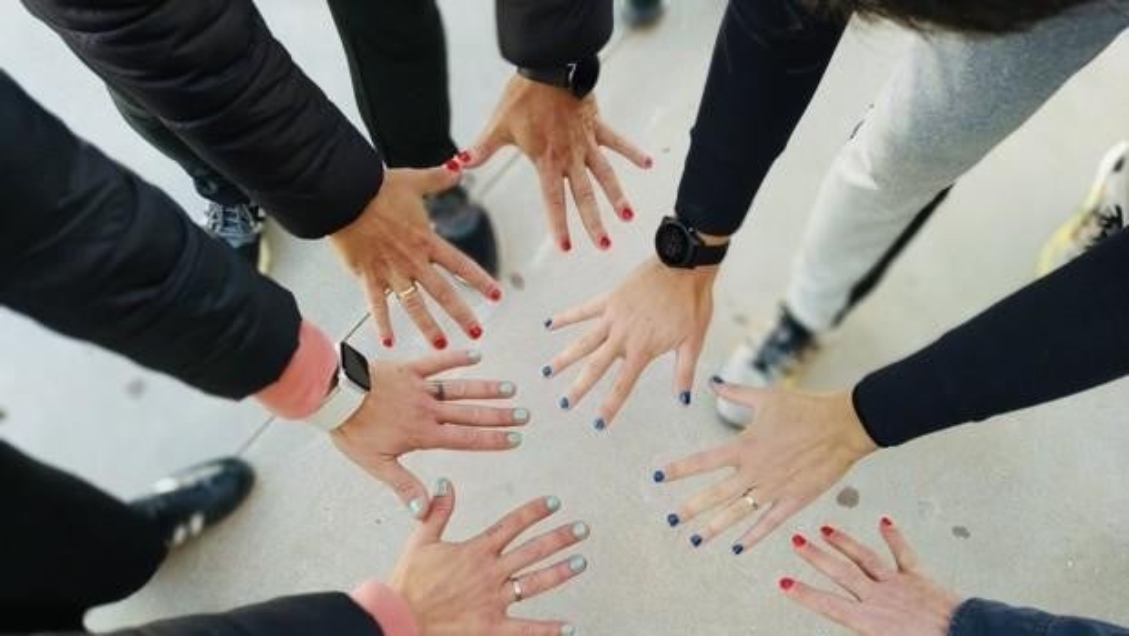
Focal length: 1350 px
Which of the two, the sneaker at pixel [1091, 214] or the wristwatch at pixel [343, 390], is further from the camera?
the sneaker
Quick one: depth of the spot at [144, 265] (meters)?
0.98 m
Range to the spot at [969, 489] (meters)?
1.40 m
please estimate depth for the spot at [346, 534]
I need it in meters.
1.37 m
distance from the sneaker at pixel [1091, 214] to the wristwatch at pixel [343, 390] (meters)?
0.96 m
The spot at [1044, 168] is how far from the camera (meters)?
1.77 m
In the actual world, the spot at [969, 489] is how far from the spot at [144, 265] (meters)?
0.86 m
